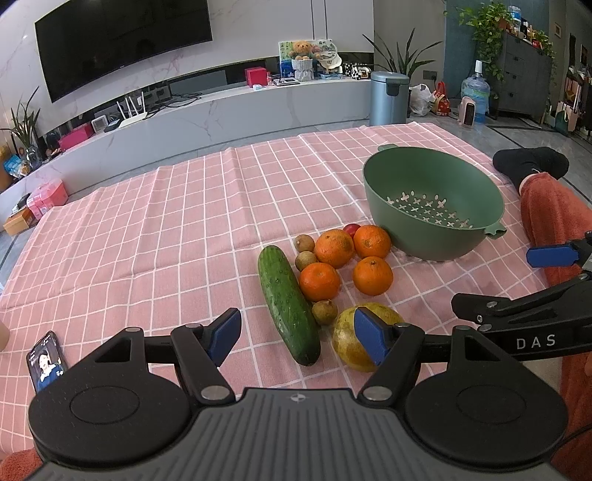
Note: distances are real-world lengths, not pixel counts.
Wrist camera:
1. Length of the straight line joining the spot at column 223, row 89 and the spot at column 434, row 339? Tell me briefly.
About 2024 mm.
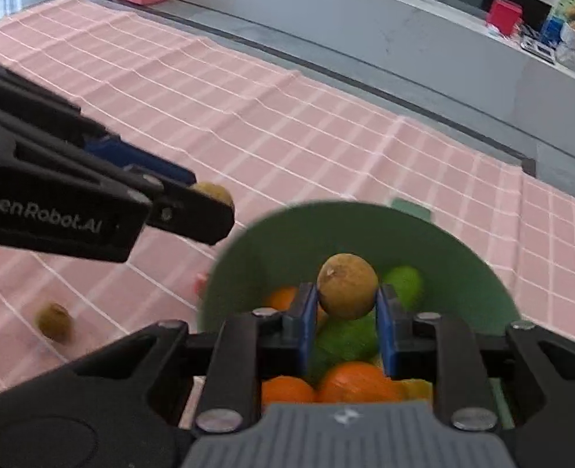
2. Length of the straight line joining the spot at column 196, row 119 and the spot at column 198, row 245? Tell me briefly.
About 192 mm.
